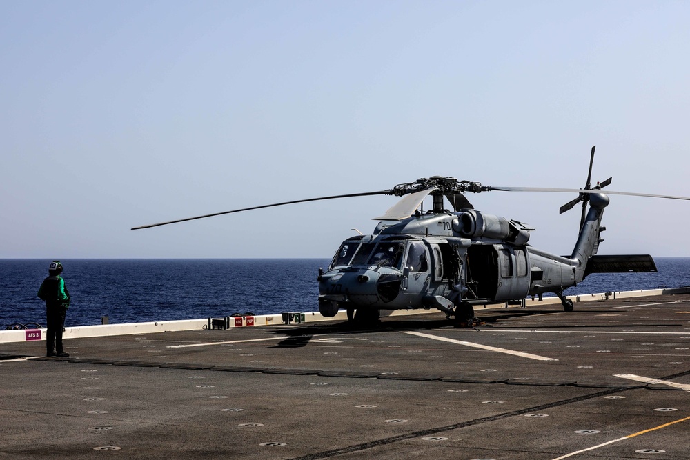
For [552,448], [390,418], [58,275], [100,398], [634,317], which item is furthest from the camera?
[634,317]

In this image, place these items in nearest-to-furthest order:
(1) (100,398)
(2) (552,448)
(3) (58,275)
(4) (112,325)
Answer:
1. (2) (552,448)
2. (1) (100,398)
3. (3) (58,275)
4. (4) (112,325)

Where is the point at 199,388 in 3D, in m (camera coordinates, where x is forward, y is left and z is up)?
(13.27, 2.40, -2.61)

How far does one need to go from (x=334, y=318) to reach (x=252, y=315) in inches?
159

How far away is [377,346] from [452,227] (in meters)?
8.62

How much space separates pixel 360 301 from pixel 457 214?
5.94 meters

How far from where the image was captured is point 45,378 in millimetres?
14602

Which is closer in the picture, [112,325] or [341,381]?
[341,381]

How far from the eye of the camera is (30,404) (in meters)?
11.6

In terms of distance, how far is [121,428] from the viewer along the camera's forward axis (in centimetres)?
977

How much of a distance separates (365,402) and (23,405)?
492 cm

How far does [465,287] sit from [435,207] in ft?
10.2

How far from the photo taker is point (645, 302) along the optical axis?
4344cm

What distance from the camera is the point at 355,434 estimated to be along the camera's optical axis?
924 cm

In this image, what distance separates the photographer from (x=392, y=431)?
9422mm

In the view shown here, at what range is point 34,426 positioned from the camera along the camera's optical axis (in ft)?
32.4

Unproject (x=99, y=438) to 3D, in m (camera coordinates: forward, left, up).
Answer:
(9.16, 2.79, -2.38)

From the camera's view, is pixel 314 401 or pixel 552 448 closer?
pixel 552 448

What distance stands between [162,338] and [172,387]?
36.4ft

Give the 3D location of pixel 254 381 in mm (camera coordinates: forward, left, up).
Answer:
(14109, 1589, -2659)

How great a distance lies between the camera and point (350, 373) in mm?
15094

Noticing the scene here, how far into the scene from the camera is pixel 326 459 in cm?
802
